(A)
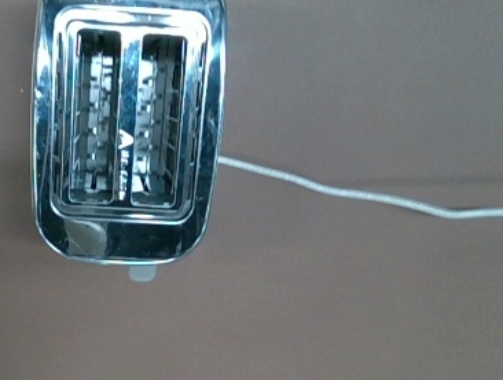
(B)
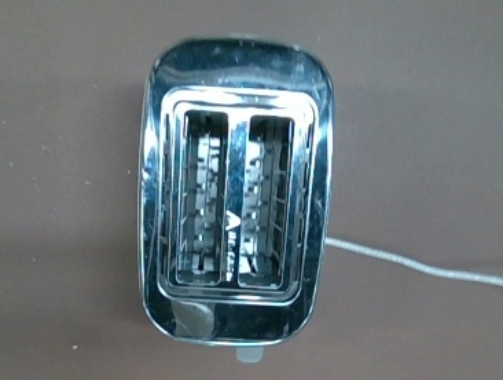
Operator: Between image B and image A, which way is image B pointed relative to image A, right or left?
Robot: left
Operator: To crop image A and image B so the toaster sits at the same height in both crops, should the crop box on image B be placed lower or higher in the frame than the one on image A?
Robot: lower
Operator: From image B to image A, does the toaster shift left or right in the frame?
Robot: left
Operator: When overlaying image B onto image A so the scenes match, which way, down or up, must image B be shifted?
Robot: up
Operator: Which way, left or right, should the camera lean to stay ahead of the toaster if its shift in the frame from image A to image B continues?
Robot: right
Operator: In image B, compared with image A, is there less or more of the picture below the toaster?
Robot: less
